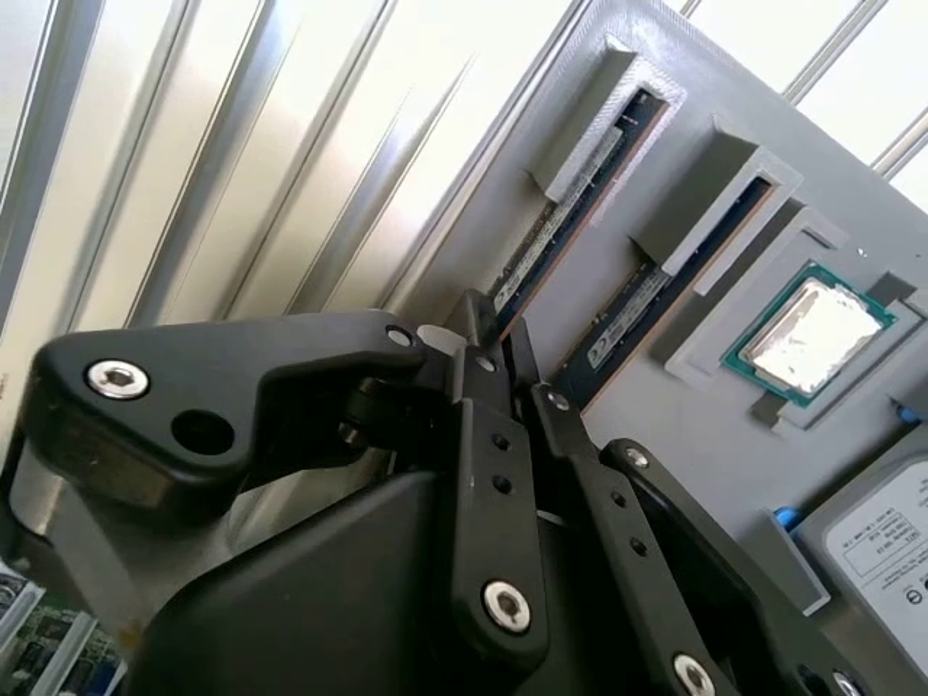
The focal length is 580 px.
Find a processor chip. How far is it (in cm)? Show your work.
Pixel: (814, 329)
Endpoints: (761, 382), (853, 290)
Apparent size = √((853 - 761)² + (382 - 290)²) = 130 px
Real size ≈ 3.6 cm
Distance from the camera = focal length · real size / apparent size = 580 · 3.6 / 130 = 16.1 cm
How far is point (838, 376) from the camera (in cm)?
17.8
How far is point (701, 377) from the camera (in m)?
0.173
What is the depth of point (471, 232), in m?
0.162
